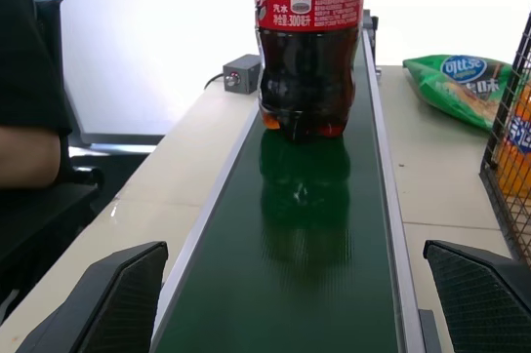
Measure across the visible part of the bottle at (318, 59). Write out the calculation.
Physical size ~ 5.1 cm
Edge pixels: (262, 59), (353, 59)
Size in the image = 353 - 262 = 91 px
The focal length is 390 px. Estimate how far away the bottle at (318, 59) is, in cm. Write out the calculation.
Depth = focal length * physical size / size in the image = 390 * 5.1 / 91 = 21.9 cm
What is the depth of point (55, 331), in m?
0.061
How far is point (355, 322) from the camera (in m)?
0.127
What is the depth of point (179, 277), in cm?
14.7
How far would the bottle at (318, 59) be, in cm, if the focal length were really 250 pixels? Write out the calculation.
Depth = focal length * physical size / size in the image = 250 * 5.1 / 91 = 14.0 cm
